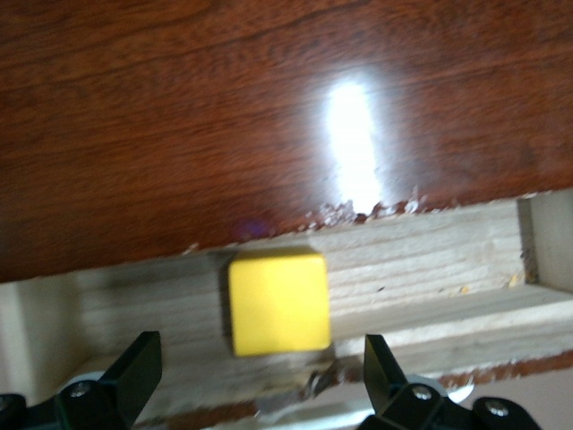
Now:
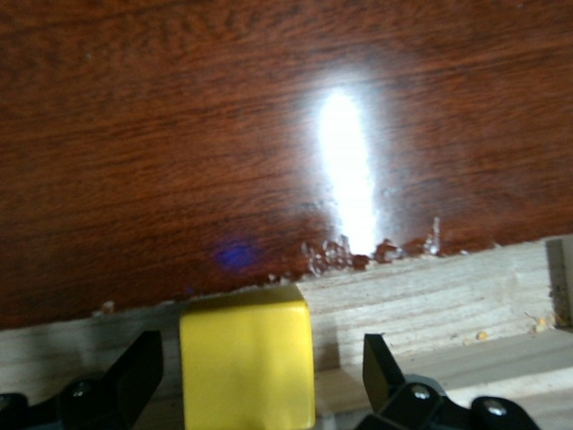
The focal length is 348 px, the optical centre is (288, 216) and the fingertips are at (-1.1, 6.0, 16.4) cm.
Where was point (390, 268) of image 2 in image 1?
[386, 229]
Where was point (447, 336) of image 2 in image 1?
[435, 290]
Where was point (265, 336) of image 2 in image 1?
[292, 280]
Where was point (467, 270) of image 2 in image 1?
[452, 236]
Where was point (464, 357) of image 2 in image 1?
[447, 305]
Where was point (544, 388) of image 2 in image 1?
[507, 323]
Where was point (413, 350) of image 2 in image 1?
[407, 301]
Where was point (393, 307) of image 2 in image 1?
[391, 266]
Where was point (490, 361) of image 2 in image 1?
[468, 306]
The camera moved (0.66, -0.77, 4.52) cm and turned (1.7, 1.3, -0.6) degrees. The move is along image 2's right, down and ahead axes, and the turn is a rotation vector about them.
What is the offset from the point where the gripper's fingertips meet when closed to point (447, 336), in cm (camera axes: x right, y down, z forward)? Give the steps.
Same point in image 1: (435, 290)
Lens distortion: small
With the camera's turn undone = (435, 290) rotated by (-1.7, -1.3, 0.6) degrees = (426, 302)
Parallax in y = 302 - 336 = -34 px
Pixels from centre = 302 - 216 = 86 px
Depth = (focal length · move down - pixels from centre · move ahead) / parallax = (348 · (-0.77) - 86 · 4.52) / (-34) = (-267.96 - 388.72) / (-34) = -656.68 / (-34) = 19.3 cm
Right of the camera = (x - centre x) · depth / focal length = (447 - 288) · 19.3 / 348 = 8.8 cm
Down from the camera = (y - centre y) · depth / focal length = (336 - 216) · 19.3 / 348 = 6.7 cm
From the fingertips = (right, down, depth) - fingertips = (8.8, 6.7, 19.3) - (-1.1, 6.0, 16.4) = (9.9, 0.7, 2.9) cm
Between the fingers? no
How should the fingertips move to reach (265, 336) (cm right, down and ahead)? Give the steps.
Same point in image 1: (292, 280)
Lens distortion: small
With the camera's turn undone = (292, 280) rotated by (-1.7, -1.3, 0.6) degrees = (283, 291)
Parallax in y = 291 - 336 = -45 px
Pixels from centre = 291 - 216 = 75 px
Depth = (focal length · move down - pixels from centre · move ahead) / parallax = (348 · (-0.77) - 75 · 4.52) / (-45) = (-267.96 - 339) / (-45) = -606.96 / (-45) = 13.5 cm
Right of the camera = (x - centre x) · depth / focal length = (265 - 288) · 13.5 / 348 = -0.9 cm
Down from the camera = (y - centre y) · depth / focal length = (336 - 216) · 13.5 / 348 = 4.7 cm
From the fingertips = (right, down, depth) - fingertips = (-0.9, 4.7, 13.5) - (-1.1, 6.0, 16.4) = (0.2, -1.3, -2.9) cm
Between the fingers? maybe
